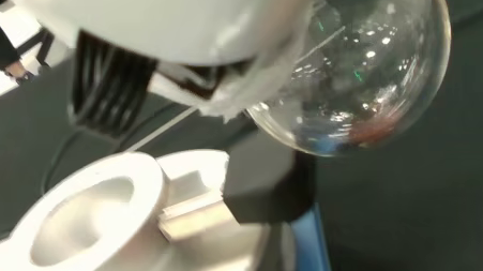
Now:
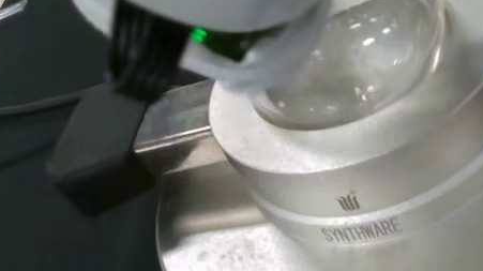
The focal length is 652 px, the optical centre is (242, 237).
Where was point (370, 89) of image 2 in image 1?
[89, 238]
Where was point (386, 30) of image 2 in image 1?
[103, 201]
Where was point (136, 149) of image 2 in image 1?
out of view
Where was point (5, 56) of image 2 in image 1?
out of view
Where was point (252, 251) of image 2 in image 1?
out of view
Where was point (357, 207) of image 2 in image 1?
out of view
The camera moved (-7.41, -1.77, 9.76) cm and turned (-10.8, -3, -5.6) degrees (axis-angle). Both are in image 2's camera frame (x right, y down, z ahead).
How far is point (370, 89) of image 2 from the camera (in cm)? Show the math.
Match in image 1: (89, 238)
Lens distortion: small
Without the rotation = (89, 238) rotated by (10.8, 3, 5.6) degrees = (129, 101)
Shift in x = 129 - 370 = -241 px
Pixels from centre = 129 - 242 = -113 px
Depth = (focal length * move right - pixels from centre * move ahead) / shift = (652 * (-7.41) - (-113) * 9.76) / (-241) = (-4831.32 - (-1102.88)) / (-241) = -3728.44 / (-241) = 15.5 cm
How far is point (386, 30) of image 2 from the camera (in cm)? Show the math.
Match in image 1: (103, 201)
Lens distortion: small
Without the rotation = (103, 201) rotated by (10.8, 3, 5.6) degrees = (145, 64)
Shift in x = 145 - 386 = -241 px
Pixels from centre = 145 - 242 = -97 px
Depth = (focal length * move right - pixels from centre * move ahead) / shift = (652 * (-7.41) - (-97) * 9.76) / (-241) = (-4831.32 - (-946.72)) / (-241) = -3884.6 / (-241) = 16.1 cm
